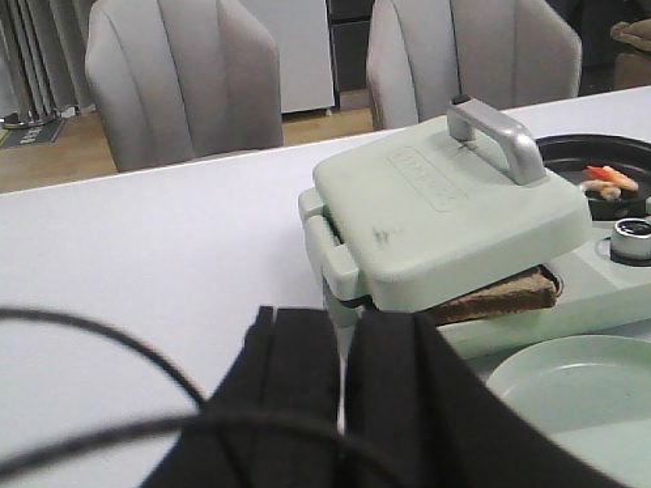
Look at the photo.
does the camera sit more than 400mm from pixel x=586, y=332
Yes

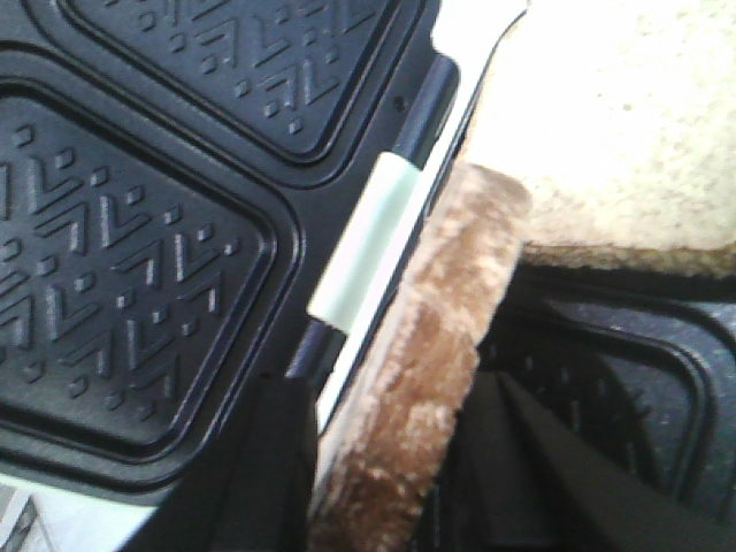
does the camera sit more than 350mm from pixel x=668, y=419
No

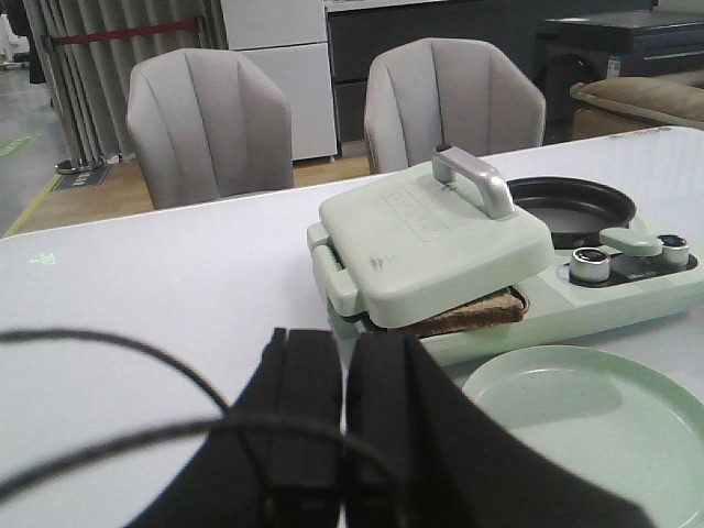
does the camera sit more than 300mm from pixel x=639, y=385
Yes

